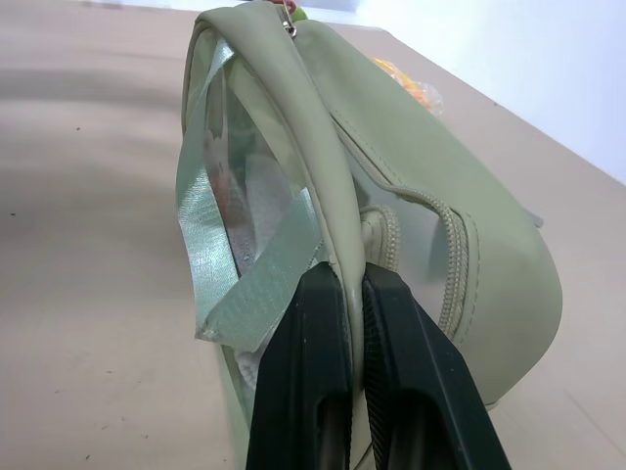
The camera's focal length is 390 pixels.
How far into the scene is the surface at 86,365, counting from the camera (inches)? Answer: 7.8 inches, roughly.
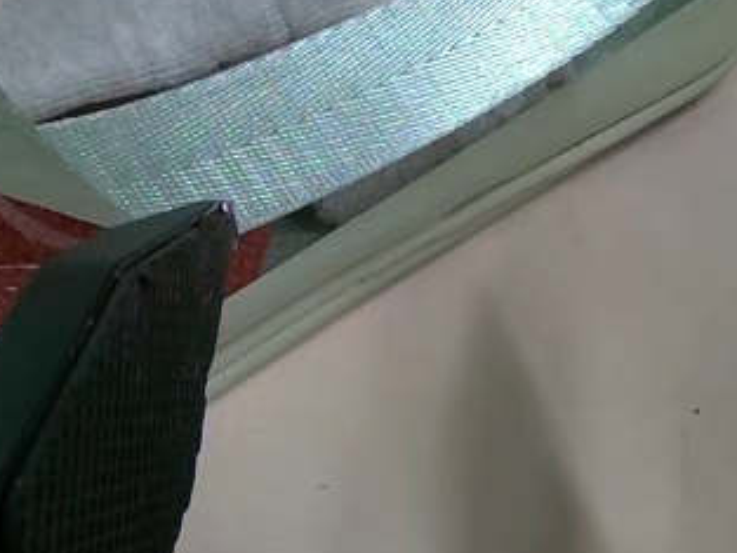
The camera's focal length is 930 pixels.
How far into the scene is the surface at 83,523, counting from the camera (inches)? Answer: 2.7 inches, roughly.
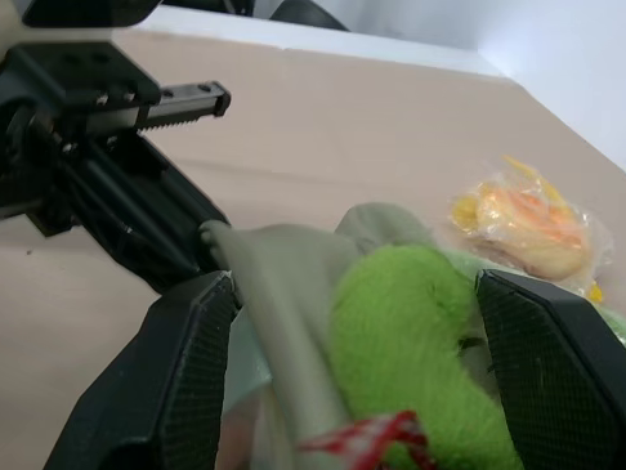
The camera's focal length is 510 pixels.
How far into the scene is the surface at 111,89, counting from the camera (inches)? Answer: 5.9 inches, roughly.
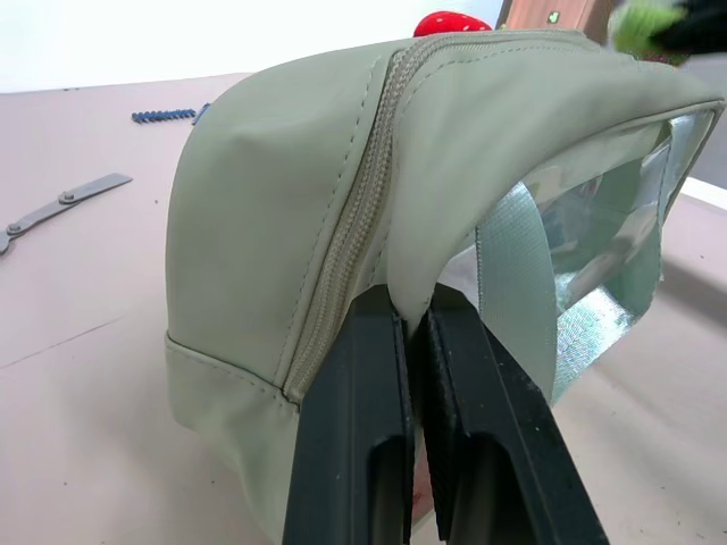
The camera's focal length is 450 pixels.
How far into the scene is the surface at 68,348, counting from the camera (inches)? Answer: 8.5 inches, roughly.
